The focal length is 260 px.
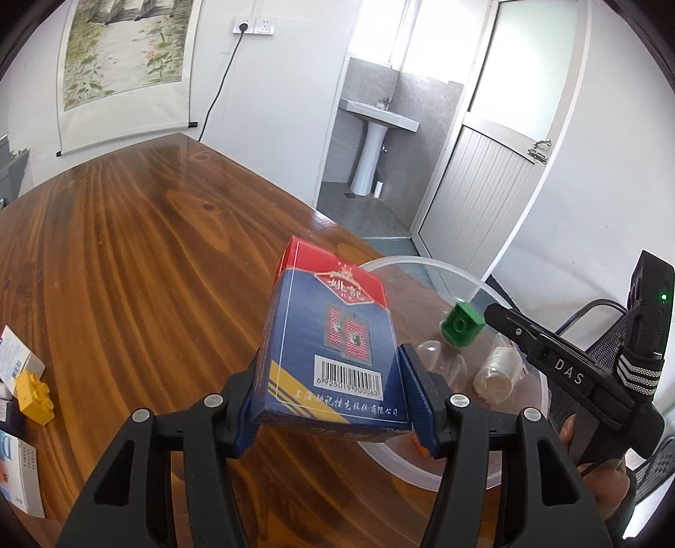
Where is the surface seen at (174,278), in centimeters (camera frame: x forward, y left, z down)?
(21.8, 15.7, 0.3)

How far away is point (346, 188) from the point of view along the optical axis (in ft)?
7.468

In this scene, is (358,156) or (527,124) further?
(358,156)

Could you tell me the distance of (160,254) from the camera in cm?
23.5

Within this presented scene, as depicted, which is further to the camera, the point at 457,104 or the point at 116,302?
the point at 457,104

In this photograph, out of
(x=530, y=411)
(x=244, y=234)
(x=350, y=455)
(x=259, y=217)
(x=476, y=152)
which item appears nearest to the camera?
(x=530, y=411)

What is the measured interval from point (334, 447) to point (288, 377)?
110 millimetres

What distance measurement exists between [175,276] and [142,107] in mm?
1104

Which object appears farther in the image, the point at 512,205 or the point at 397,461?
the point at 512,205

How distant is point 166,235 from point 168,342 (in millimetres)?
148

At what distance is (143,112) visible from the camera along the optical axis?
2.396ft

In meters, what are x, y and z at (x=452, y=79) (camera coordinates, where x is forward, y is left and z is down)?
(1.253, -0.759, -1.289)

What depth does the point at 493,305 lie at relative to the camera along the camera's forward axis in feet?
0.595

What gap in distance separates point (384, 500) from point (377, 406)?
0.109 m

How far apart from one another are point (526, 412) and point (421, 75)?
2206mm

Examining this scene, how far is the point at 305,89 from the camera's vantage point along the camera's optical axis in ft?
3.122

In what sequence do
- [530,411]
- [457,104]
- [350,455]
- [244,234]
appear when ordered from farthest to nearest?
1. [457,104]
2. [244,234]
3. [350,455]
4. [530,411]

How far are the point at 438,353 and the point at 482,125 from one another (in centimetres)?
137.2

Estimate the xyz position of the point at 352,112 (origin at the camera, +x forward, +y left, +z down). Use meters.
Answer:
(1.772, -0.123, -1.265)

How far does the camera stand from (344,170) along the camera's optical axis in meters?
2.219

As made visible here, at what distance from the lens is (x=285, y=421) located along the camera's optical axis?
0.073 metres

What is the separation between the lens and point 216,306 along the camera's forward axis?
20.9cm

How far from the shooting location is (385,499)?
0.403 ft
